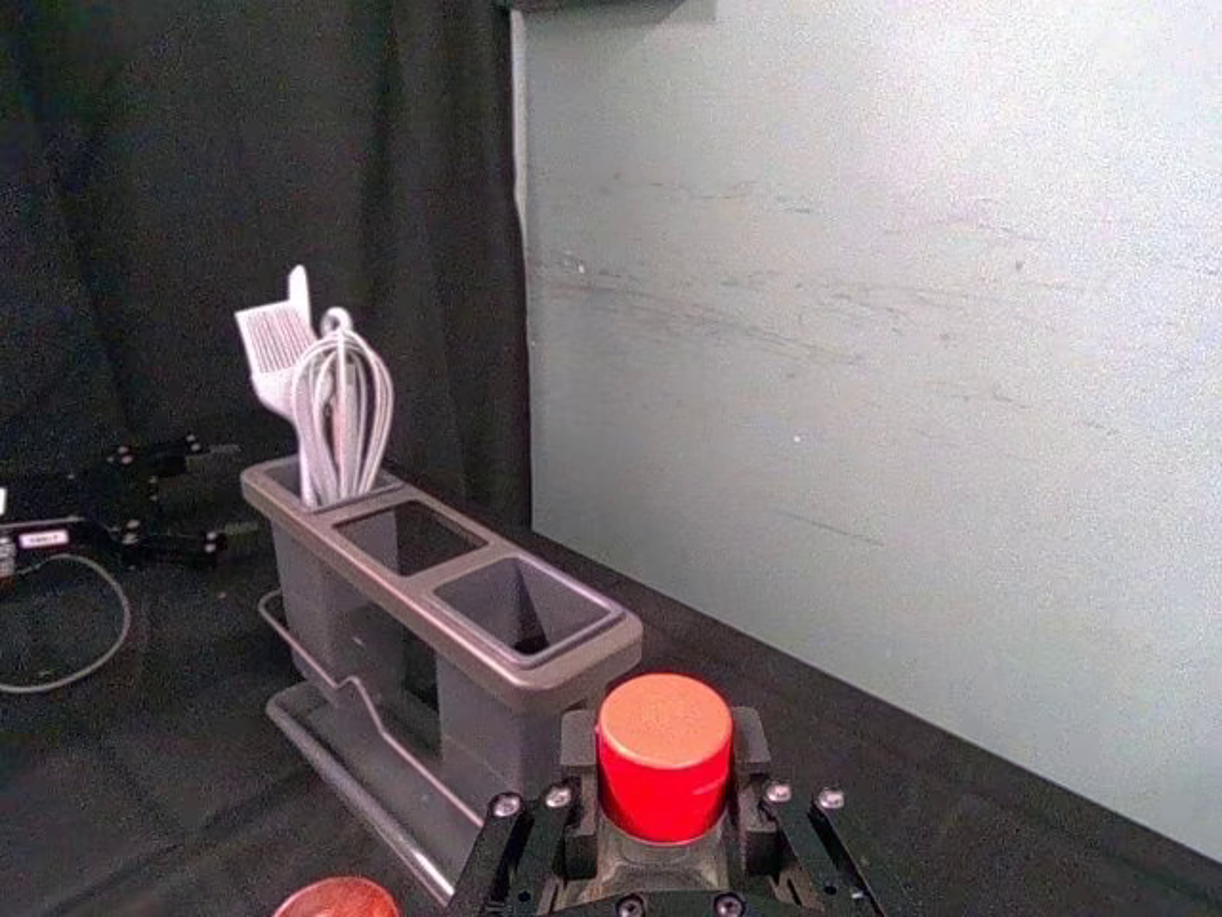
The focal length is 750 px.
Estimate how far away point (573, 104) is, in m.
0.887
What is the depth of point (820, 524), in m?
0.827
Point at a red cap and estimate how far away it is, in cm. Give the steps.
Location: (663, 725)
Edges: (665, 675), (665, 841)
Apparent size = 841 - 675 = 166 px
Actual size ~ 3.0 cm
Distance from the camera = focal length * actual size / apparent size = 750 * 3.0 / 166 = 13.6 cm
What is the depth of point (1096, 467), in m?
0.635
